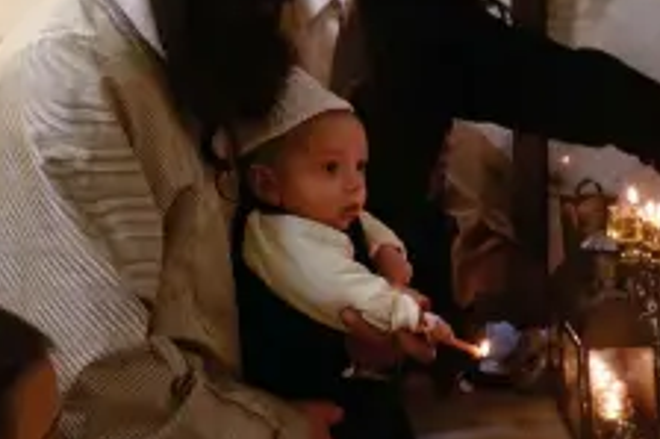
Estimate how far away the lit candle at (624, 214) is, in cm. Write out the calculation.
Endpoints: (628, 184), (626, 243)
Real span ≈ 5.0 cm
Apparent span = √((628 − 626)² + (243 − 184)²) = 59 px
Focal length ≈ 1600 px
Distance = focal length × real span / apparent span = 1600 × 5.0 / 59 = 135.6 cm
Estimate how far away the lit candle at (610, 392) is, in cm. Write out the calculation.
Endpoints: (601, 352), (606, 422)
Real span ≈ 6.0 cm
Apparent span = √((606 − 601)² + (422 − 352)²) = 70 px
Distance = focal length × real span / apparent span = 1600 × 6.0 / 70 = 137.1 cm
